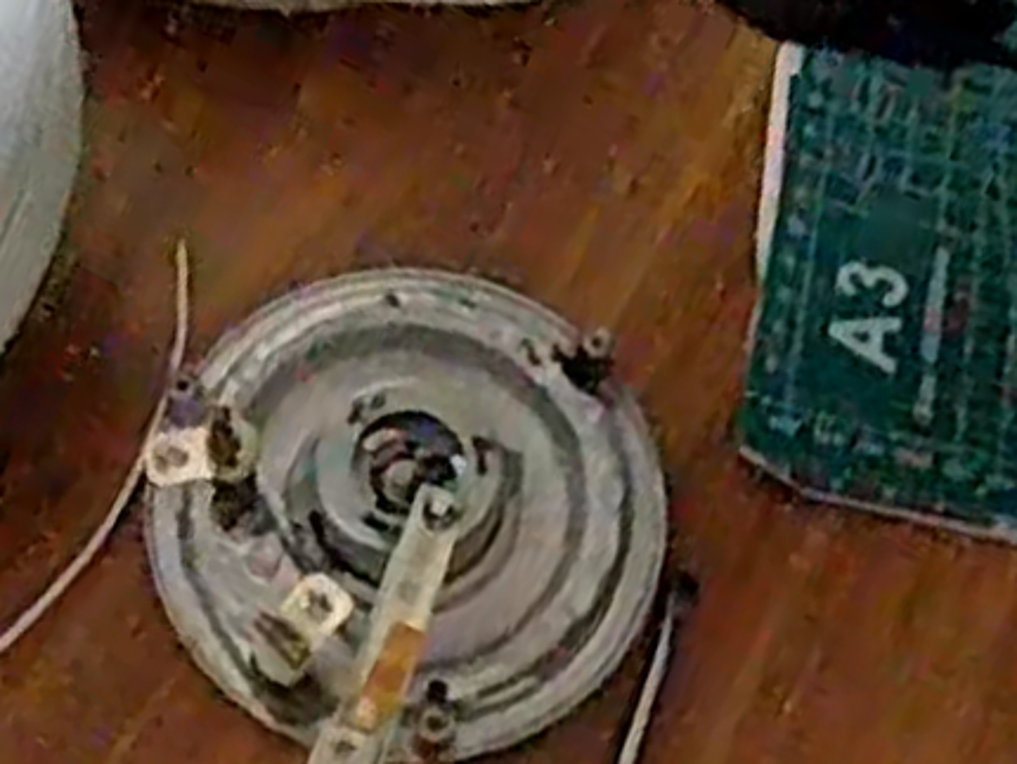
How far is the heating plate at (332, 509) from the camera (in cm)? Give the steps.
Opposite edges: (144, 516), (670, 516)
Real size ~ 11.2 cm
Apparent size = 670 - 144 = 526 px
Focal length ~ 1670 px
Depth = focal length * real size / apparent size = 1670 * 11.2 / 526 = 35.6 cm
